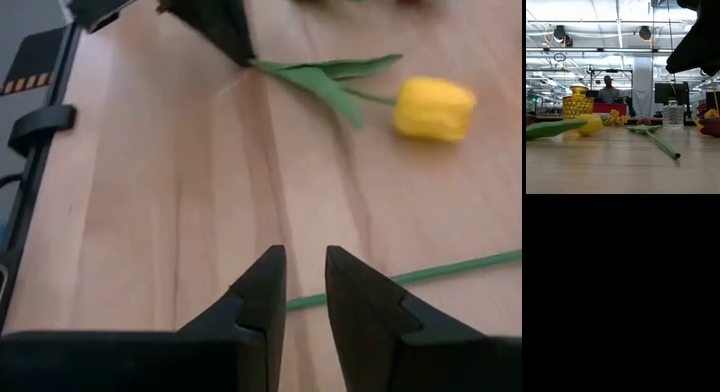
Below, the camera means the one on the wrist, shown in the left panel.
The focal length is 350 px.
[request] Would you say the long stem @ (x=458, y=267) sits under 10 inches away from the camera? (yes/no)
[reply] yes
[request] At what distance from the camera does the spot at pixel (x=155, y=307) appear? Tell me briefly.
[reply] I'd estimate 8.0 inches.
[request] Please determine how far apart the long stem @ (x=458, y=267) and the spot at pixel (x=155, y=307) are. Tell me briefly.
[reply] I get 6.6 inches.
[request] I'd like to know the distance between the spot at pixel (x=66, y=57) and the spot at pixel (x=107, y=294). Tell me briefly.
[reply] ~10.5 inches
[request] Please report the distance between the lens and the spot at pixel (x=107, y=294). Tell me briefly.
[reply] 8.5 inches or so.
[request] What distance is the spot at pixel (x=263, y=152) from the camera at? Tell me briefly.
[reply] 9.7 inches from the camera.
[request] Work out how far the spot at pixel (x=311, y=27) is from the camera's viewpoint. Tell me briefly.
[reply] Approximately 12.0 inches.
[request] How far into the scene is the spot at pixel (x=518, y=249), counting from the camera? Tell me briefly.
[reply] I'd say 7.0 inches.
